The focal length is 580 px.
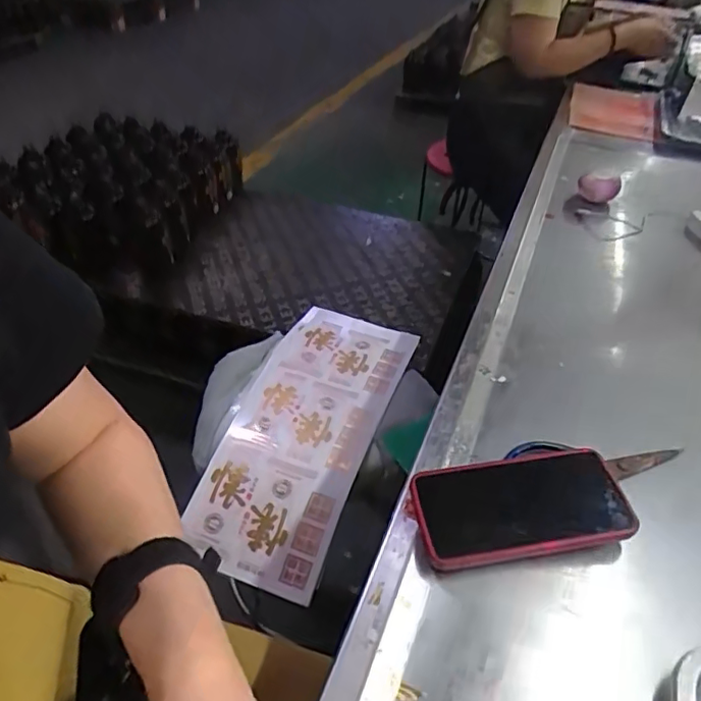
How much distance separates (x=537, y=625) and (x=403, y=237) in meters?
1.241

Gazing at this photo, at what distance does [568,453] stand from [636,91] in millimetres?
1511

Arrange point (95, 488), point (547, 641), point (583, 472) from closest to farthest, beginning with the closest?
point (95, 488)
point (547, 641)
point (583, 472)

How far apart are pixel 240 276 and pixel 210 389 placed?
51.4cm

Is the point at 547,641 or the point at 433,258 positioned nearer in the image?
the point at 547,641

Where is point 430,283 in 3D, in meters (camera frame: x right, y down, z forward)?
(0.189, -0.158, 1.375)

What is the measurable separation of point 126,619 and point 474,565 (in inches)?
10.05

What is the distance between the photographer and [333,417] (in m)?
0.877

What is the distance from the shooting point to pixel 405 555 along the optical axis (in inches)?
17.91

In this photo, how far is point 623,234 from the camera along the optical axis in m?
0.894

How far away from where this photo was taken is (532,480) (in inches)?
19.17

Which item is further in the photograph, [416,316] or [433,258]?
[433,258]

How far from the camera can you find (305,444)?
84.1 cm

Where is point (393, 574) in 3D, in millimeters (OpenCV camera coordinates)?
(32, 167, 433)

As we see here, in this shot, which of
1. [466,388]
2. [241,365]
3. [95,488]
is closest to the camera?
[95,488]

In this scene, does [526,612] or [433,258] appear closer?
[526,612]

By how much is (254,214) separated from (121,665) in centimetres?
150.1

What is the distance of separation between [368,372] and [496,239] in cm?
124.5

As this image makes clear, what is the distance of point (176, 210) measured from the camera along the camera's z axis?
1365 millimetres

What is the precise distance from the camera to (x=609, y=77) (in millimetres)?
1568

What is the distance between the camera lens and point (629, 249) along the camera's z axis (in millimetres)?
891

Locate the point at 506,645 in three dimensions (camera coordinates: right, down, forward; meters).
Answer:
(0.108, 0.204, 0.401)

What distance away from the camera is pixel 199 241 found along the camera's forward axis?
1427mm
